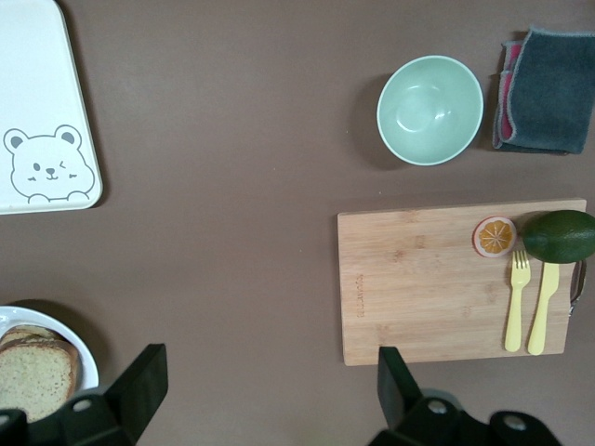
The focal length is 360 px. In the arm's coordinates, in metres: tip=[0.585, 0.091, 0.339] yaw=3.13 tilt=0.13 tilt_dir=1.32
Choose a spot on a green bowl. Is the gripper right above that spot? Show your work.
Green bowl: at (430, 104)
Going straight down, the gripper lands at: (297, 207)
Gap right in the image ≈ 0.168 m
Gap up in the image ≈ 0.132 m
Image right, in the arm's axes = (cos(yaw), sin(yaw)) = (cos(3.13), sin(3.13)) = (-1.000, 0.012)
Image up, in the arm's axes = (-sin(yaw), cos(yaw)) = (-0.012, -1.000)
Move = gap right · image right + gap up · image up = 0.168 · (-1.000, 0.012) + 0.132 · (-0.012, -1.000) = (-0.170, -0.130) m
New position = tip + move = (0.585, 0.091) + (-0.170, -0.130) = (0.415, -0.039) m
Distance to move = √((-0.170)² + (-0.130)²) = 0.214 m
Lined up (within 0.02 m)? 0.214 ≥ 0.02, so no
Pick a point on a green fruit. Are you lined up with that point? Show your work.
Green fruit: at (559, 236)
Going straight down, the gripper lands at: (297, 207)
Gap right in the image ≈ 0.317 m
Gap up in the image ≈ -0.023 m
Image right, in the arm's axes = (cos(yaw), sin(yaw)) = (cos(3.13), sin(3.13)) = (-1.000, 0.012)
Image up, in the arm's axes = (-sin(yaw), cos(yaw)) = (-0.012, -1.000)
Move = gap right · image right + gap up · image up = 0.317 · (-1.000, 0.012) + (-0.023) · (-0.012, -1.000) = (-0.317, 0.027) m
New position = tip + move = (0.585, 0.091) + (-0.317, 0.027) = (0.268, 0.118) m
Distance to move = √((-0.317)² + 0.027²) = 0.318 m
Lined up (within 0.02 m)? 0.318 ≥ 0.02, so no
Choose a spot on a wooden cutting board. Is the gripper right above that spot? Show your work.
Wooden cutting board: at (420, 293)
Going straight down, the gripper lands at: (297, 207)
Gap right in the image ≈ 0.175 m
Gap up in the image ≈ -0.124 m
Image right, in the arm's axes = (cos(yaw), sin(yaw)) = (cos(3.13), sin(3.13)) = (-1.000, 0.012)
Image up, in the arm's axes = (-sin(yaw), cos(yaw)) = (-0.012, -1.000)
Move = gap right · image right + gap up · image up = 0.175 · (-1.000, 0.012) + (-0.124) · (-0.012, -1.000) = (-0.174, 0.126) m
New position = tip + move = (0.585, 0.091) + (-0.174, 0.126) = (0.411, 0.217) m
Distance to move = √((-0.174)² + 0.126²) = 0.215 m
Lined up (within 0.02 m)? 0.215 ≥ 0.02, so no
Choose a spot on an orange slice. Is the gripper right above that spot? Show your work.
Orange slice: at (495, 234)
Going straight down, the gripper lands at: (297, 207)
Gap right in the image ≈ 0.267 m
Gap up in the image ≈ -0.036 m
Image right, in the arm's axes = (cos(yaw), sin(yaw)) = (cos(3.13), sin(3.13)) = (-1.000, 0.012)
Image up, in the arm's axes = (-sin(yaw), cos(yaw)) = (-0.012, -1.000)
Move = gap right · image right + gap up · image up = 0.267 · (-1.000, 0.012) + (-0.036) · (-0.012, -1.000) = (-0.267, 0.039) m
New position = tip + move = (0.585, 0.091) + (-0.267, 0.039) = (0.318, 0.130) m
Distance to move = √((-0.267)² + 0.039²) = 0.270 m
Lined up (within 0.02 m)? 0.270 ≥ 0.02, so no
